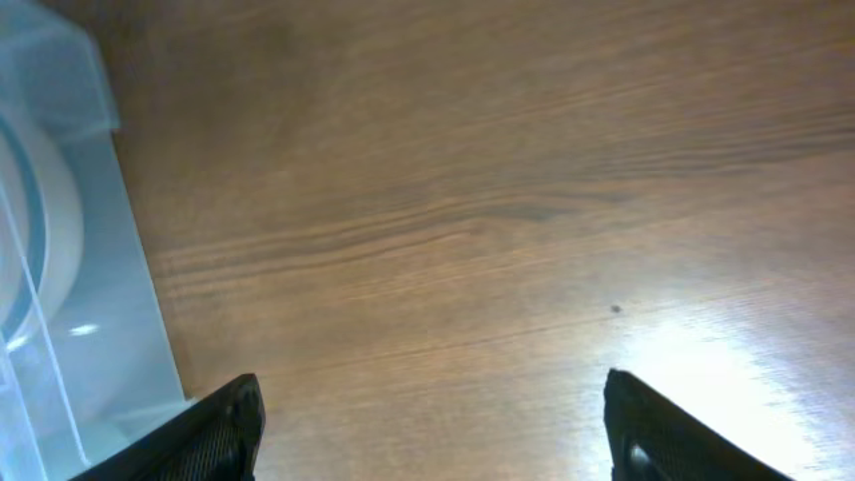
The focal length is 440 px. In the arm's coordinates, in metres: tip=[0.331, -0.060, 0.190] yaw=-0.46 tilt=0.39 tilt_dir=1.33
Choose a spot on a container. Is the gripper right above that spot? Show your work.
Container: pixel (90, 382)
Spot straight below the gripper: (451, 275)
Error right in the picture ≈ -0.270 m
Error up in the picture ≈ -0.086 m
Picture right, in the arm's axes = (cos(yaw), sin(yaw)) = (cos(-0.46), sin(-0.46)) = (0.896, -0.444)
Picture up, in the arm's axes = (-sin(yaw), cos(yaw)) = (0.444, 0.896)
Move = error right × picture right + error up × picture up = -0.270 × (0.896, -0.444) + (-0.086) × (0.444, 0.896) = (-0.280, 0.043) m
Goal = tip + move = (0.331, -0.060) + (-0.280, 0.043) = (0.051, -0.017) m
Length of the move = √((-0.280)² + 0.043²) = 0.283 m
Lined up (within 0.02 m)? 0.283 ≥ 0.02, so no
